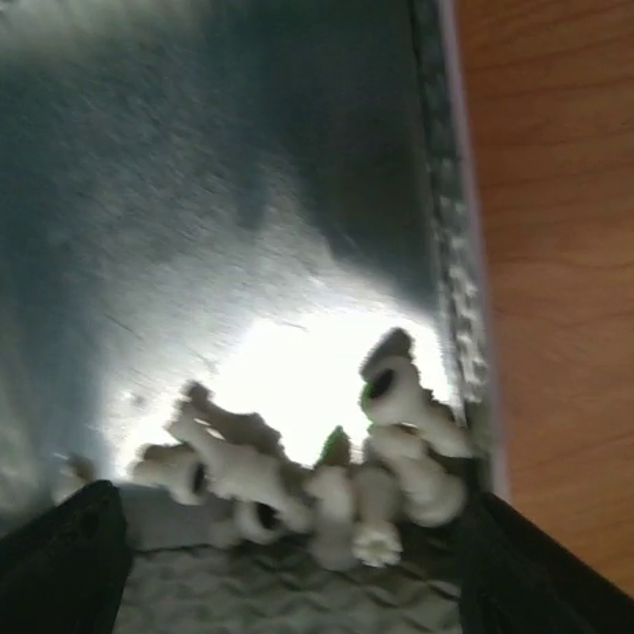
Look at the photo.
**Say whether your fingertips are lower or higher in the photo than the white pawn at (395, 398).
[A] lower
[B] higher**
A

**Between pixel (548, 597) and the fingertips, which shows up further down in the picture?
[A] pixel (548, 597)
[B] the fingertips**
A

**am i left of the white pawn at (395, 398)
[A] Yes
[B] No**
A

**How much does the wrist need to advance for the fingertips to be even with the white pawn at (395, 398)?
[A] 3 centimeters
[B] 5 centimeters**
B

